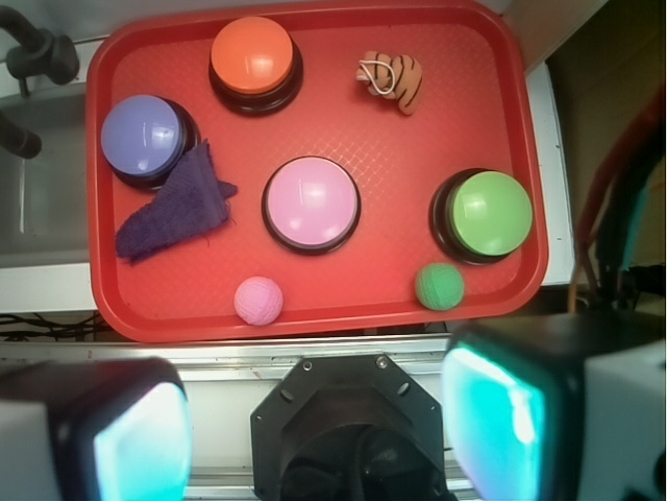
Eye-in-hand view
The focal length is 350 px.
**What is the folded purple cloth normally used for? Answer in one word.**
Wiping

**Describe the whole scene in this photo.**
A red tray holds four round push buttons in orange, blue-purple, pink and green, along with a pink ball, a green ball, a purple cloth and a small striped toy animal. The tray sits on a light surface beside a grey sink, and the glowing ends of a gripper show at the bottom of the view.

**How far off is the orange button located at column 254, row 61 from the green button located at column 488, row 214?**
approx. 23.4 cm

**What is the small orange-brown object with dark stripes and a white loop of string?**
It is a small toy tiger.

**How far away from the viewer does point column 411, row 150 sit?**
approx. 31.9 cm

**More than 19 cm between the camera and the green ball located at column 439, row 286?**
yes

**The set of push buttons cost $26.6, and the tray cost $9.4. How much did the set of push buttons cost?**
The set of push buttons cost $26.6.

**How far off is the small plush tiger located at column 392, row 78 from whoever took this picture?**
approx. 28.6 cm

